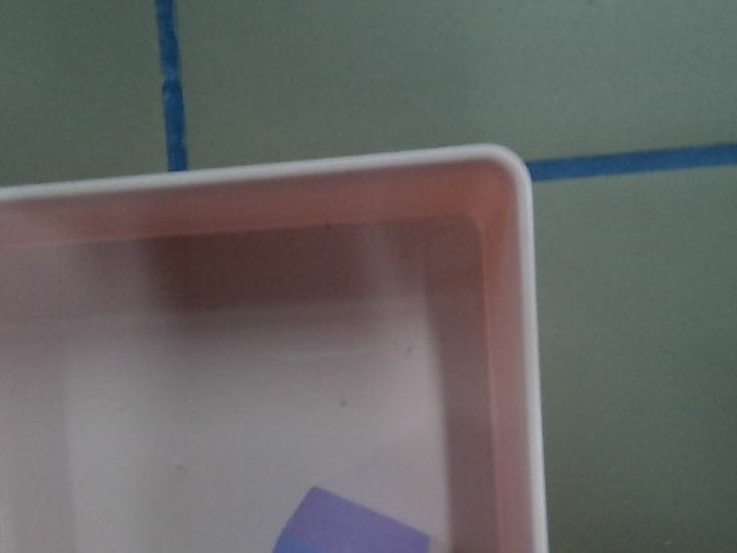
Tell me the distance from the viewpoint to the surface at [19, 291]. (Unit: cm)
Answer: 34.9 centimeters
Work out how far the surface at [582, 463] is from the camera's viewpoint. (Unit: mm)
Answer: 317 millimeters
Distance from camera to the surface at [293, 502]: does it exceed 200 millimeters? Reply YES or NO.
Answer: YES
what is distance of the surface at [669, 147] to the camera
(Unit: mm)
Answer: 311 millimeters
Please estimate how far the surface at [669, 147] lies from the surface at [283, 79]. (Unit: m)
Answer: 0.190 meters
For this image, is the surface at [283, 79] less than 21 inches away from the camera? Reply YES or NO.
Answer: YES
